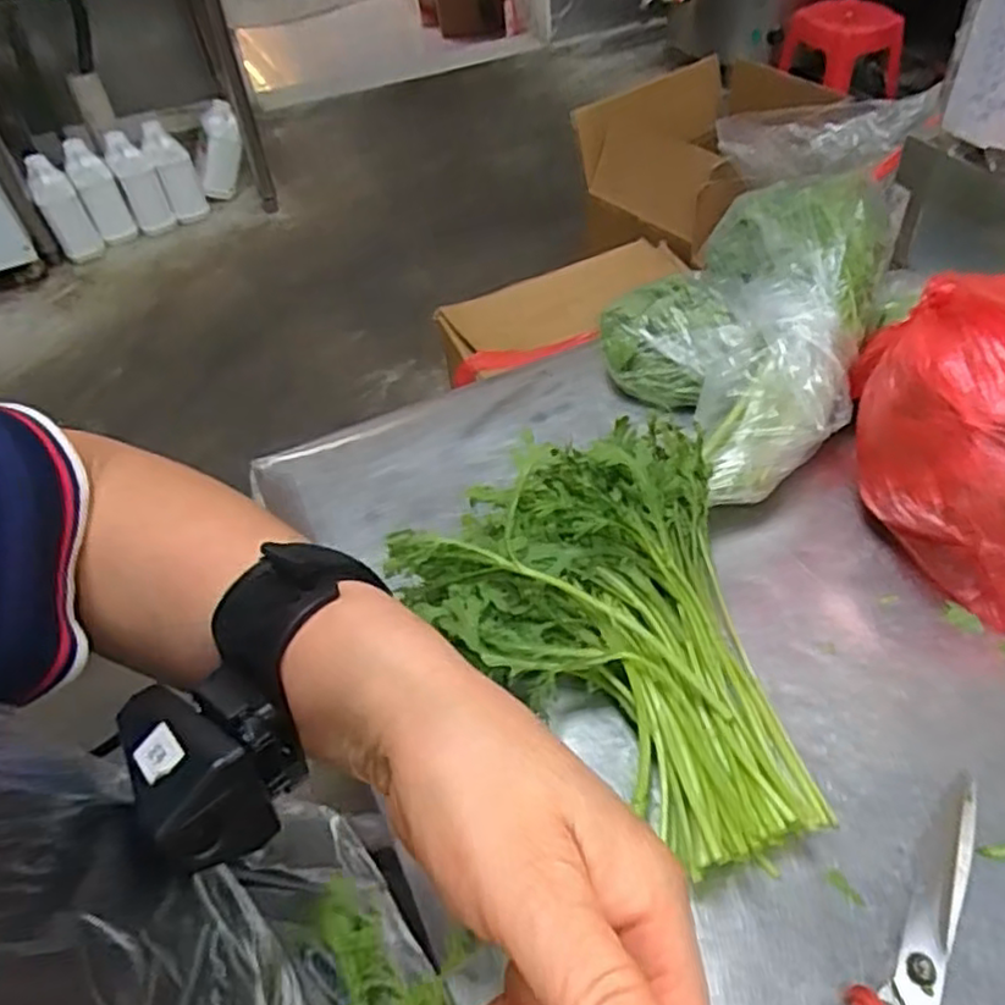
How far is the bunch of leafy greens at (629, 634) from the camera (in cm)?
42.2
